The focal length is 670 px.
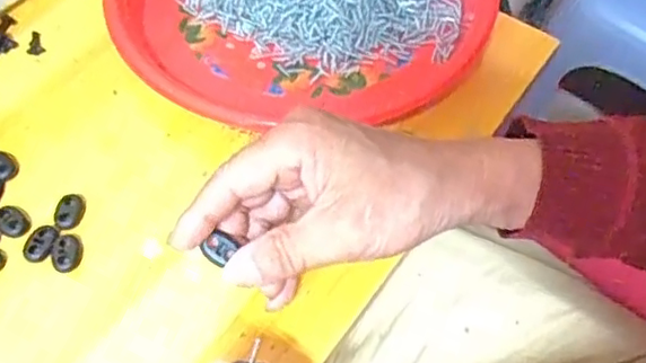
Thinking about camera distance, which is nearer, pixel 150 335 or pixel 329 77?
pixel 150 335

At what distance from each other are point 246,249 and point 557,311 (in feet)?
0.675

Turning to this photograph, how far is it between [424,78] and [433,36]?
3.4 cm

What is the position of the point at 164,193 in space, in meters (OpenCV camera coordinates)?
(-0.091, 0.007, 0.383)

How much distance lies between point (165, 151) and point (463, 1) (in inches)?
8.91

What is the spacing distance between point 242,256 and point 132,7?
0.219 meters

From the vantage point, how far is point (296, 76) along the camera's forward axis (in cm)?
42.8

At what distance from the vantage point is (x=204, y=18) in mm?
452

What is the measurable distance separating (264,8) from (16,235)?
8.26 inches

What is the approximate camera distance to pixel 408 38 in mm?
443

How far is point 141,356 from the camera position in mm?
358

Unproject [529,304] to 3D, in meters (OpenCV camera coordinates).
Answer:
(0.125, 0.075, 0.404)

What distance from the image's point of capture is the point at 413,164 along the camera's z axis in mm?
301

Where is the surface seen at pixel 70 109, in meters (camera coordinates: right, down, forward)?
(-0.160, -0.045, 0.421)

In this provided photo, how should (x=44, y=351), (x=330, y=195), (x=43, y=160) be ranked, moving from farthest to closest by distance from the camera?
(x=43, y=160)
(x=44, y=351)
(x=330, y=195)

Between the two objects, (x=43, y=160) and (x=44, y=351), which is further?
(x=43, y=160)

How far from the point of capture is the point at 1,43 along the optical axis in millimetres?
445

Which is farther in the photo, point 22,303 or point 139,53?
point 139,53

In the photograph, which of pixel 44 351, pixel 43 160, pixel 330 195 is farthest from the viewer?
pixel 43 160

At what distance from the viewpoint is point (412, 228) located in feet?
0.970

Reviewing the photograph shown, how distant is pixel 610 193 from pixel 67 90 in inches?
13.00

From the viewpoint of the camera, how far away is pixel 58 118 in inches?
16.42

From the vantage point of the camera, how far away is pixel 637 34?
0.750 meters
